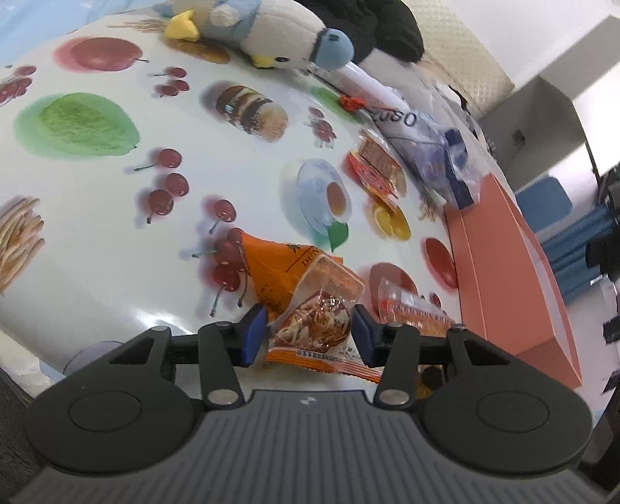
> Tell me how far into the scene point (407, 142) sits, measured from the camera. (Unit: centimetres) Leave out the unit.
45.0
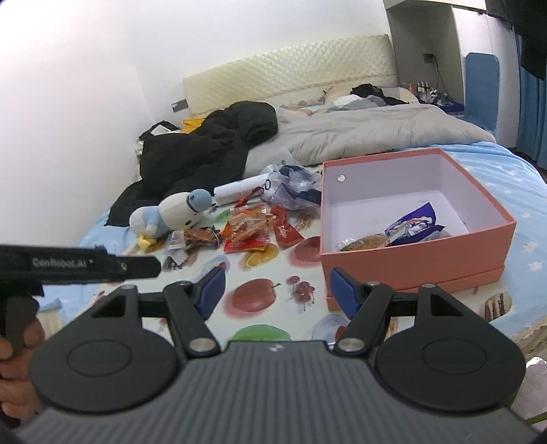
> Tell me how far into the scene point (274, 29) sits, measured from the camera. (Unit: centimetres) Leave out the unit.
170.6
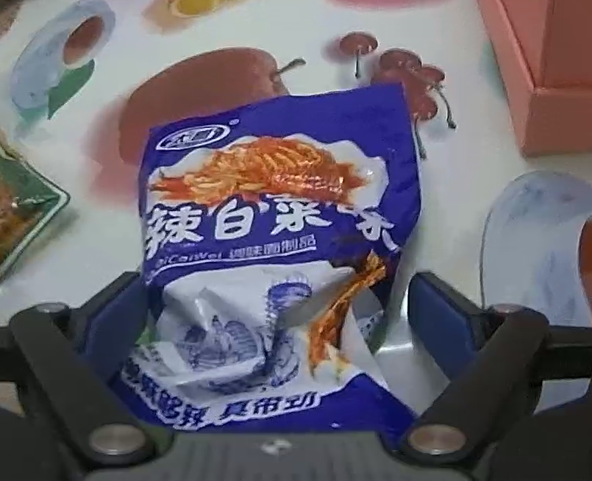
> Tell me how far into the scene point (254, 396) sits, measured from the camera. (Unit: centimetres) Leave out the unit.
12.1
